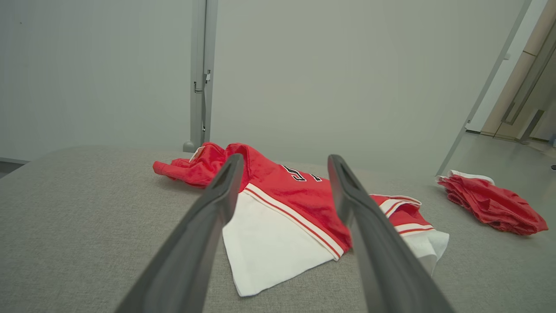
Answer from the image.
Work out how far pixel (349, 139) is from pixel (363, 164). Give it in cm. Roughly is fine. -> approx 13 centimetres
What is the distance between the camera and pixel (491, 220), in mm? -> It's about 366 millimetres away.
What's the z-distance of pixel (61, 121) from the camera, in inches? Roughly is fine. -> The depth is 26 inches.
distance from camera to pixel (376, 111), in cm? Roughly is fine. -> Pixel (376, 111) sits about 72 centimetres away.
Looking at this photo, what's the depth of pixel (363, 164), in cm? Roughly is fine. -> About 81 centimetres from the camera.
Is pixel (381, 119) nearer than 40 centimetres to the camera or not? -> No.
